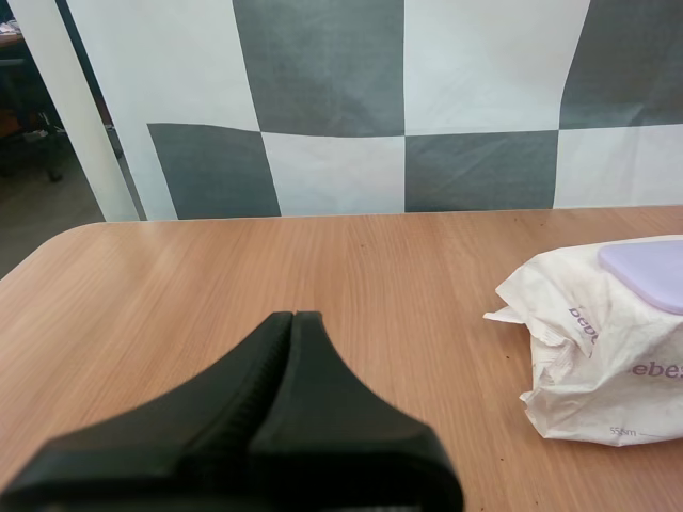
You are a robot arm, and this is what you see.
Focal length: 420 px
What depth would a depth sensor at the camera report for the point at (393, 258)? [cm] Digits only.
38.1

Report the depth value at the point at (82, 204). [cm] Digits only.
225.3

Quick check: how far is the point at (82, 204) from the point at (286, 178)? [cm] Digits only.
227.1

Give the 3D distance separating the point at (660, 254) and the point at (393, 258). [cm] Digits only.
20.1

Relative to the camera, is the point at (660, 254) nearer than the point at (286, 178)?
yes

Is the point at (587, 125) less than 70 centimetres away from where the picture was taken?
yes

